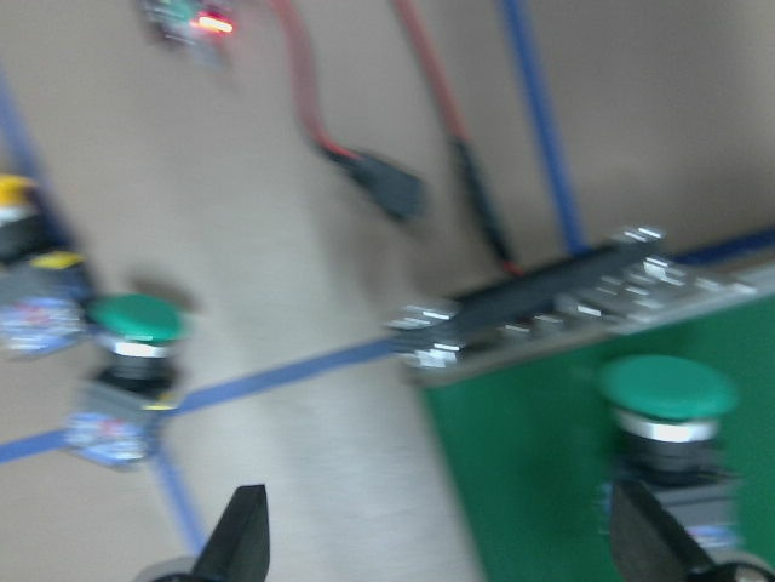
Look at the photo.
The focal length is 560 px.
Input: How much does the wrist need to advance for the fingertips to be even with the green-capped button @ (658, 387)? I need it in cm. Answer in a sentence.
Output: The gripper's remaining advance to be level with the green-capped button @ (658, 387) is 5 cm.
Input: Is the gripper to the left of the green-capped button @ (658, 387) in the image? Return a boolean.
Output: true
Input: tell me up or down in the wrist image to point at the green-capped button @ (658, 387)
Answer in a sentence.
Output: For the fingers to point right at the green-capped button @ (658, 387), the wrist-cam view says move up.
